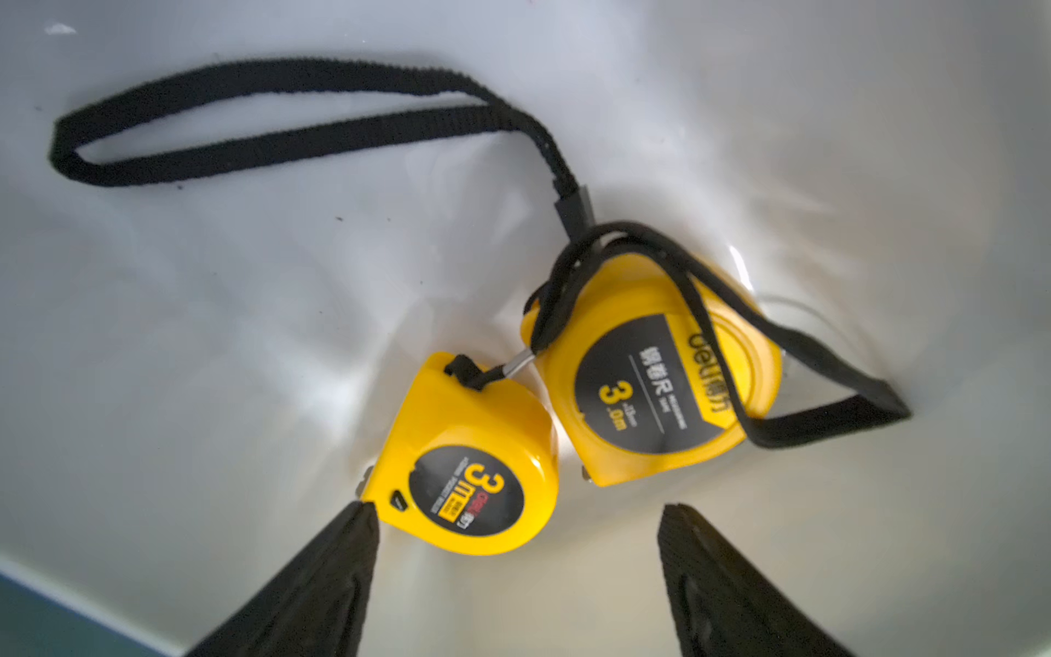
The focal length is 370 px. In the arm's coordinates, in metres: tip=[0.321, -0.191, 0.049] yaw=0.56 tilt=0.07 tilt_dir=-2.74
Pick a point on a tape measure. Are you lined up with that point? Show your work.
Tape measure: pixel (654, 345)
Where the gripper would land: (523, 488)
Error right in the picture ≈ 0.030 m
Error up in the picture ≈ 0.046 m
Picture right, in the arm's axes = (cos(yaw), sin(yaw)) = (cos(0.56), sin(0.56)) = (0.847, 0.531)
Picture up, in the arm's axes = (-sin(yaw), cos(yaw)) = (-0.531, 0.847)
Move = error right · picture right + error up · picture up = 0.030 · (0.847, 0.531) + 0.046 · (-0.531, 0.847) = (0.001, 0.055) m
Target = tip + move = (0.321, -0.191) + (0.001, 0.055) = (0.322, -0.136) m
Length of the move = √(0.001² + 0.055²) = 0.055 m
Lined up (within 0.02 m)? 0.055 ≥ 0.02, so no
